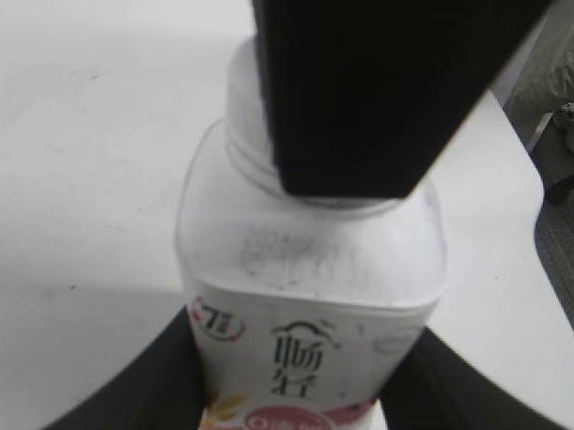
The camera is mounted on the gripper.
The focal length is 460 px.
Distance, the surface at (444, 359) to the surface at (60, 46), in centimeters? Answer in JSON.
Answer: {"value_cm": 30.6}
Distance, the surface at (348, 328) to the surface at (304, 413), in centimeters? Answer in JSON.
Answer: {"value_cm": 2.9}
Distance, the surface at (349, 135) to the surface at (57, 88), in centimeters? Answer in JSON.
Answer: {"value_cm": 25.4}
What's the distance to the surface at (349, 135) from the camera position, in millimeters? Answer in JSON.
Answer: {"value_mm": 64}
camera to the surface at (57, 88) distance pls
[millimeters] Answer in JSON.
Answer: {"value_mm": 266}
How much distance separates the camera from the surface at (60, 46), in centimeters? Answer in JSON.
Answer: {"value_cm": 29.8}
